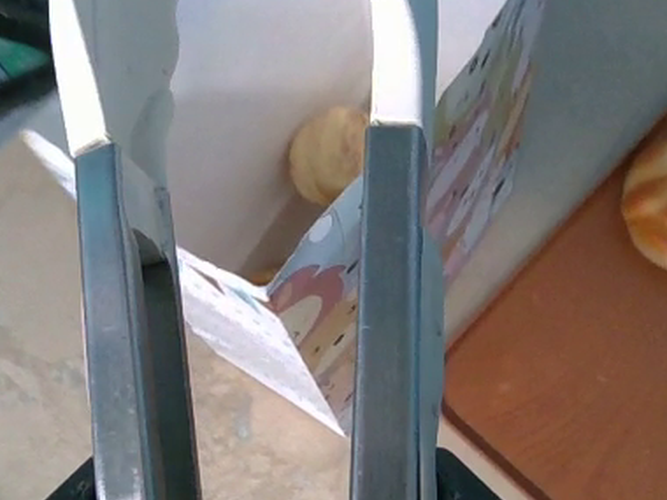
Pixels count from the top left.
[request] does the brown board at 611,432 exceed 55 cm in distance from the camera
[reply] No.
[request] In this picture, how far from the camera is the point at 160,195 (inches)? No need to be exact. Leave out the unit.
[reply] 4
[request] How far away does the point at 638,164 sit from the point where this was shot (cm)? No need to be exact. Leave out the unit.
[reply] 47
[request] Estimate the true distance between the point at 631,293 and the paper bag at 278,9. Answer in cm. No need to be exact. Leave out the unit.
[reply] 28
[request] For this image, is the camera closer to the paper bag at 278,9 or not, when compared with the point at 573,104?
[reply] Yes.
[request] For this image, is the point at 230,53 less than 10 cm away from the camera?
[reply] No.
